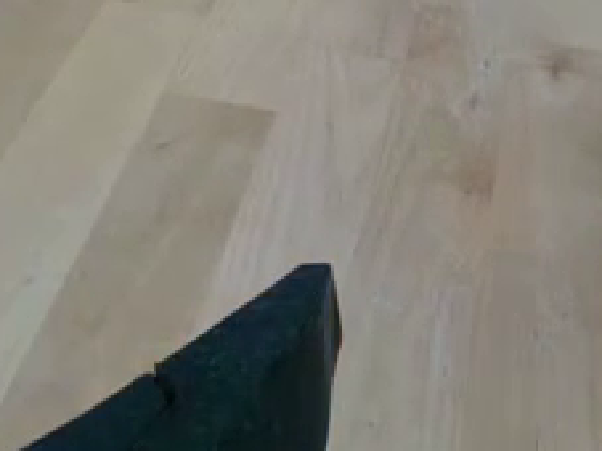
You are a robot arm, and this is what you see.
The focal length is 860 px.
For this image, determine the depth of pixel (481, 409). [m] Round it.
0.28

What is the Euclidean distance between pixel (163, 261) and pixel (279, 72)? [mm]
106

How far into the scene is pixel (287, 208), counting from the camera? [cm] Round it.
33

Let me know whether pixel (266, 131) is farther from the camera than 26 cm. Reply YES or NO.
YES

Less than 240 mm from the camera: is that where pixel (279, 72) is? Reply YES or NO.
NO

